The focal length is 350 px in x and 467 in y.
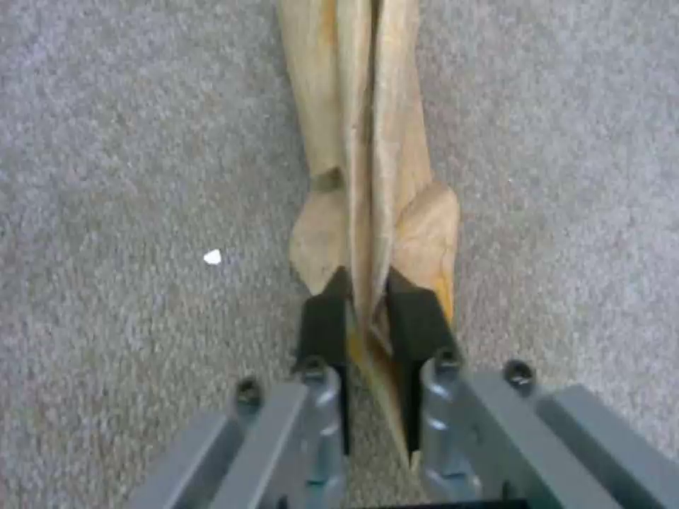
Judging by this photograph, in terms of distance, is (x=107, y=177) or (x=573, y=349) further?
(x=573, y=349)

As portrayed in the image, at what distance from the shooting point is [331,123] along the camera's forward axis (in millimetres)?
141

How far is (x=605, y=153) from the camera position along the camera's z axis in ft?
0.666

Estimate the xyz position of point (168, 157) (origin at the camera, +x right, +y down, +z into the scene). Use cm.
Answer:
(-7.4, -3.1, 15.1)

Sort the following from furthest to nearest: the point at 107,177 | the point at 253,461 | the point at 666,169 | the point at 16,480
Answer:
the point at 666,169
the point at 107,177
the point at 16,480
the point at 253,461

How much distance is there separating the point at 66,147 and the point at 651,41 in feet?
1.128

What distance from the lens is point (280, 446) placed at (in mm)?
68

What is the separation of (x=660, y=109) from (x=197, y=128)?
279 millimetres

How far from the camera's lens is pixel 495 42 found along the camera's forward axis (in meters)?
0.203

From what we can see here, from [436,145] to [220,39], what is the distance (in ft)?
0.374

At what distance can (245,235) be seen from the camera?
0.493ft

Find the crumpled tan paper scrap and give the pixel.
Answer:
(368, 141)

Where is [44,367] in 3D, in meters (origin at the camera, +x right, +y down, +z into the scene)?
(-0.107, 0.032, 0.126)

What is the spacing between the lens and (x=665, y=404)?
0.176 metres

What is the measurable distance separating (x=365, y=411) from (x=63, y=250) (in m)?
0.130

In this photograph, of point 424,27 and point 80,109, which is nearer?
point 80,109

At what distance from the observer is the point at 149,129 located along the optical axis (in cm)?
15.1

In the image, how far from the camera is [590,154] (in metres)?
0.200
